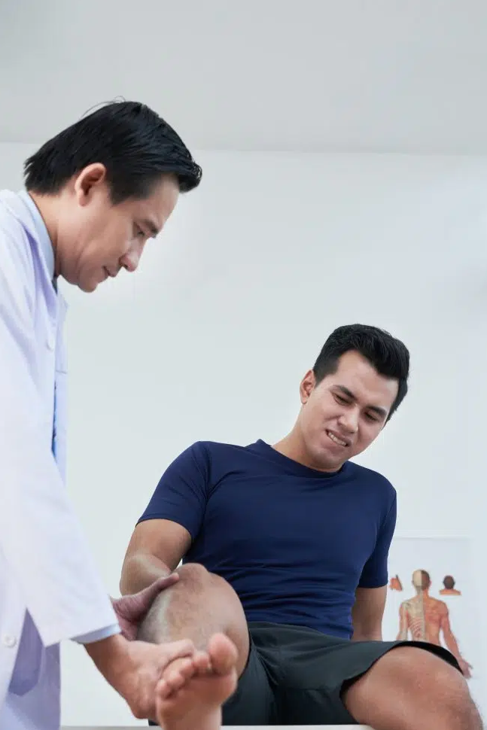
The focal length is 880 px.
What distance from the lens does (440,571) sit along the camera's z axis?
2850mm

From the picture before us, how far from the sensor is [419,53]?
9.62 ft

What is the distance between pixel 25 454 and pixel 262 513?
694 millimetres

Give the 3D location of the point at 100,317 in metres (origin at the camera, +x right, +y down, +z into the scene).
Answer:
(-0.50, -0.17, 3.12)

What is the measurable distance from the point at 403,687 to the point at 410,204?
2.47 meters

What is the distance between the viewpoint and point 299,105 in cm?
318

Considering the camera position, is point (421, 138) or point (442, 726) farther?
point (421, 138)

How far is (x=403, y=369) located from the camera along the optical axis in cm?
180

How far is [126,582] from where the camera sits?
4.72 ft

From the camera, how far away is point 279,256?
324 cm

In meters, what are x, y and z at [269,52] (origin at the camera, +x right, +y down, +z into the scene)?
(0.09, -1.04, 2.93)

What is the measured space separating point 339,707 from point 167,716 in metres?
0.44

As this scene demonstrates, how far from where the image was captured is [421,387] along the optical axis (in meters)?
3.09

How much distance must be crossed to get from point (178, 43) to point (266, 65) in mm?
311

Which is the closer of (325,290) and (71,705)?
(71,705)

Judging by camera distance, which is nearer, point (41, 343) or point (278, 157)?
point (41, 343)

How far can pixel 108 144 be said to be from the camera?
1.17 metres

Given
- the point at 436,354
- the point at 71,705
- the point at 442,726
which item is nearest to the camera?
the point at 442,726

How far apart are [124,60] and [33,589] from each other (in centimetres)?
246

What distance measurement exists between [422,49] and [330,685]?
2.29 metres

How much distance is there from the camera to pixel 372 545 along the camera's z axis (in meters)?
1.61

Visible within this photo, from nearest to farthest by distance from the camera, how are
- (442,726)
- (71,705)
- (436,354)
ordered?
(442,726) → (71,705) → (436,354)

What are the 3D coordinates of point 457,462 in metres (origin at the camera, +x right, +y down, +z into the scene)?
(0.73, 0.33, 3.02)
